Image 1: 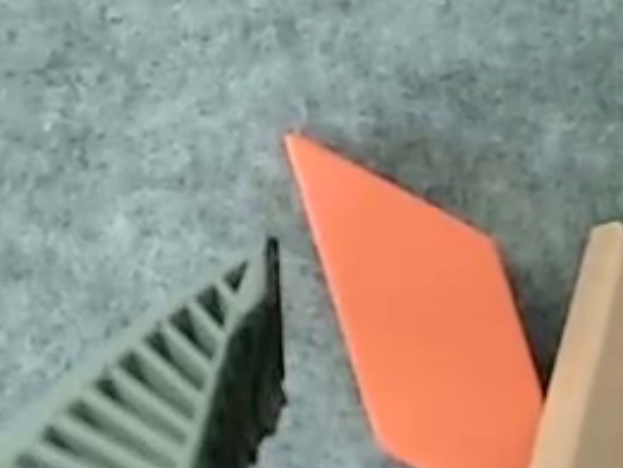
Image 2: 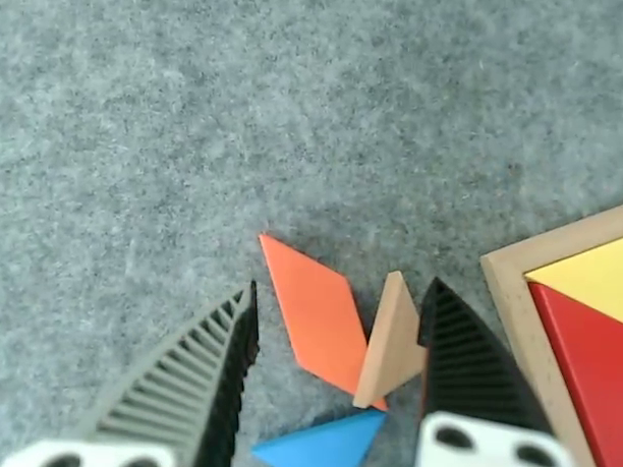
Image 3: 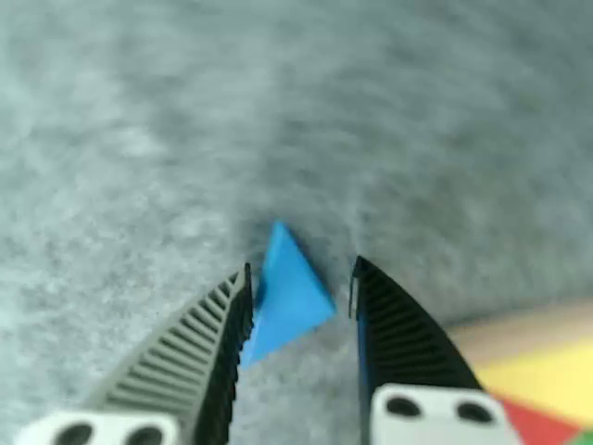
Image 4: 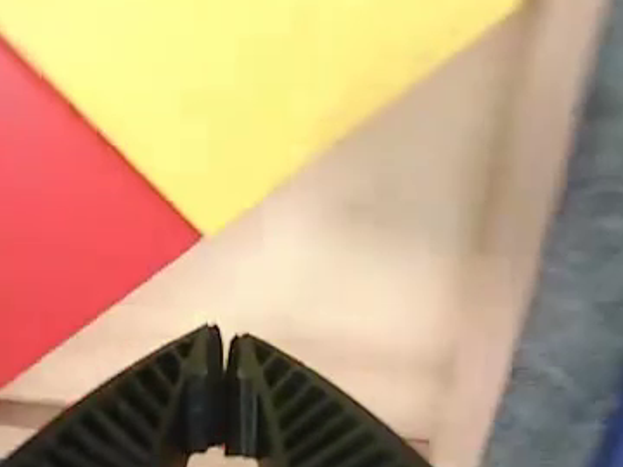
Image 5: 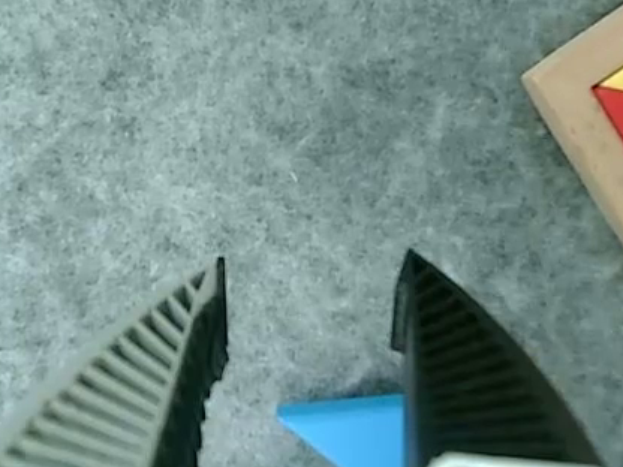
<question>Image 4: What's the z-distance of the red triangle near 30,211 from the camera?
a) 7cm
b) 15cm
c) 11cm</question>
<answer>b</answer>
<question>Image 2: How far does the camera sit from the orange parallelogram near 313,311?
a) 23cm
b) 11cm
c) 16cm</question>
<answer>c</answer>
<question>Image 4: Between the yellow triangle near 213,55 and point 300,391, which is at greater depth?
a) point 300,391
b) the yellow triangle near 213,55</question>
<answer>b</answer>
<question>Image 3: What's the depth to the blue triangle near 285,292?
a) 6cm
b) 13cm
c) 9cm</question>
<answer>b</answer>
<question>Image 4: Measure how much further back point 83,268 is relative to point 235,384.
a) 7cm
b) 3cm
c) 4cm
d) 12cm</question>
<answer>c</answer>
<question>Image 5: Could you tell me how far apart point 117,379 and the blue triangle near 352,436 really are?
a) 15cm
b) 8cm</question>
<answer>b</answer>
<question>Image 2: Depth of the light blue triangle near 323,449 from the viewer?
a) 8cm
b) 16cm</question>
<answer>b</answer>
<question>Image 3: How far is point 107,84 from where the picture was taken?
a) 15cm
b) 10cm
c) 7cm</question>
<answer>b</answer>
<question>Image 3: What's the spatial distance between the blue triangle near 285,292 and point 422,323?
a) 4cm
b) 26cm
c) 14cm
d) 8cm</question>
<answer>a</answer>
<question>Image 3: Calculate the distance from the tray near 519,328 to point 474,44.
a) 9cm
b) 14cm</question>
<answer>a</answer>
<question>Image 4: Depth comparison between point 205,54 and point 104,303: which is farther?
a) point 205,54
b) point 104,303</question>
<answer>b</answer>
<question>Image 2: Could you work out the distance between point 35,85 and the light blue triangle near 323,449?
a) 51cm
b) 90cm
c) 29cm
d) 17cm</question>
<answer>d</answer>
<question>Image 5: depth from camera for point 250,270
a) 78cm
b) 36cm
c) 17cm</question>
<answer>c</answer>
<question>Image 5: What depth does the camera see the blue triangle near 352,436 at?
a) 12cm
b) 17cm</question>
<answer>b</answer>
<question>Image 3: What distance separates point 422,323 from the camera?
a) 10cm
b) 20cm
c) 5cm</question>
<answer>a</answer>
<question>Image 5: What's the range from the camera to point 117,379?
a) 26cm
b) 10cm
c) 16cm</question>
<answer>b</answer>
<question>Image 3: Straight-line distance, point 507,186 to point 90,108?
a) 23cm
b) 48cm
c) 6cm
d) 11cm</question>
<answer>d</answer>
